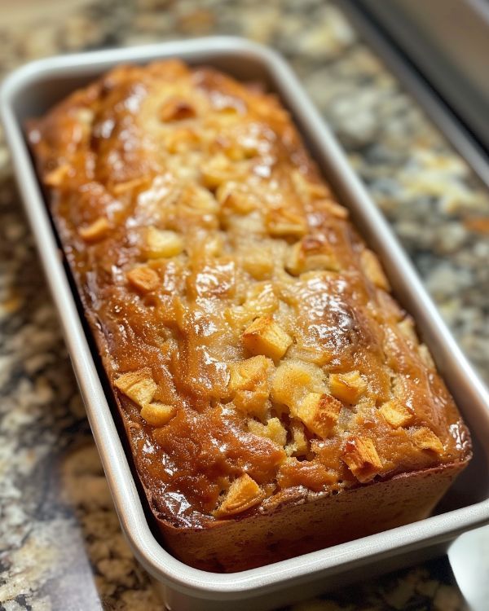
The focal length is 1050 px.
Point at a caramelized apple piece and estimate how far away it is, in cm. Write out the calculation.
Location: (240, 497)
Endpoints: (215, 516), (257, 484)
Span in the image = √((257 − 215)² + (516 − 484)²) = 53 px
Actual span ≈ 1.6 cm
Distance from the camera = focal length × actual span / span in the image = 1050 × 1.6 / 53 = 31.7 cm
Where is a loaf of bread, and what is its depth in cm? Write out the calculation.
Location: (240, 321)
Endpoints: (109, 72), (354, 537)
Span in the image = √((354 − 109)² + (537 − 72)²) = 526 px
Actual span ≈ 17.9 cm
Distance from the camera = focal length × actual span / span in the image = 1050 × 17.9 / 526 = 35.7 cm
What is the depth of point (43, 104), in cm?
47.6
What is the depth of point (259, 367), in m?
0.34
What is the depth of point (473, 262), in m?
0.46
